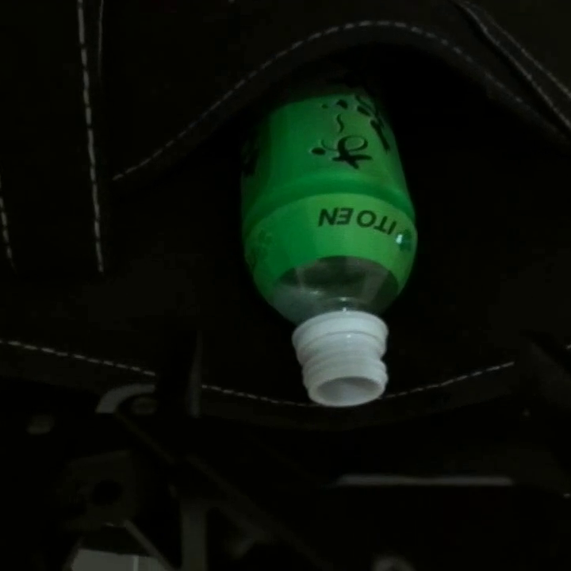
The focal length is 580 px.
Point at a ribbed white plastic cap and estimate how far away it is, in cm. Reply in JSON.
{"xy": [340, 338], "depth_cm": 18.8}
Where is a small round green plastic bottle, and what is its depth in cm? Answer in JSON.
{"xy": [326, 208], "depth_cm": 19.9}
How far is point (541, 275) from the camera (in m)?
0.198
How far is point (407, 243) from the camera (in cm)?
20.8
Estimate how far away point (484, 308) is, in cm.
20.2
